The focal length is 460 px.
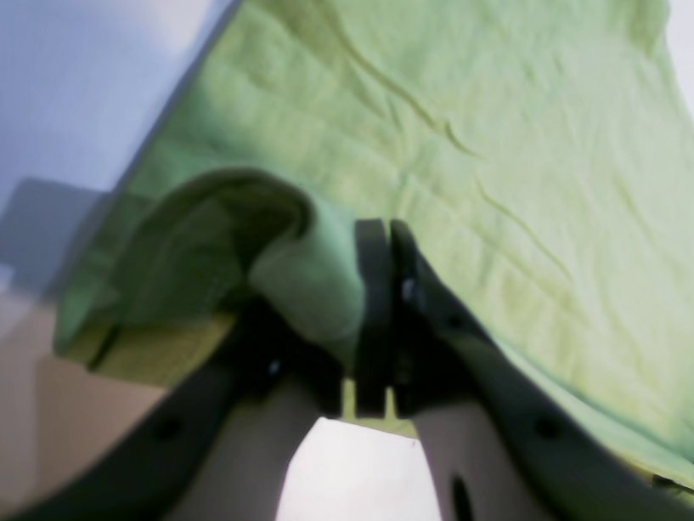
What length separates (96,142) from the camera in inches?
5.36

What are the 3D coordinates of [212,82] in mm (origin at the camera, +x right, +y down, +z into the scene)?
(-42, -56, 150)

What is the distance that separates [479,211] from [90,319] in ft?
0.533

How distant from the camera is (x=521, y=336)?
24.5cm

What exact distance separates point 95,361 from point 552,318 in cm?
22.5

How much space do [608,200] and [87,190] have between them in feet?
0.894

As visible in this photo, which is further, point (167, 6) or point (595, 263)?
point (595, 263)

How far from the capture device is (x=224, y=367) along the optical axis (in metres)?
0.077

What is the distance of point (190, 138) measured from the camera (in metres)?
0.147

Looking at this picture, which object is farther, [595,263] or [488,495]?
[595,263]

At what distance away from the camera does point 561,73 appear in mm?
239

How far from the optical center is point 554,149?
0.243m

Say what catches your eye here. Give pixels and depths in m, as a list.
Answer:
- cloth (490, 121): 0.216 m

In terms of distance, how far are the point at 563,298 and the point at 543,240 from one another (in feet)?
0.137

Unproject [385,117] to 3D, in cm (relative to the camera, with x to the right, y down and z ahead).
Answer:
(1.5, -5.5, 18.1)

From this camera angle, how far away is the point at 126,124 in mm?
140

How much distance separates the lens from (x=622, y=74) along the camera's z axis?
0.271 meters

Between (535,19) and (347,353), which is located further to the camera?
(535,19)
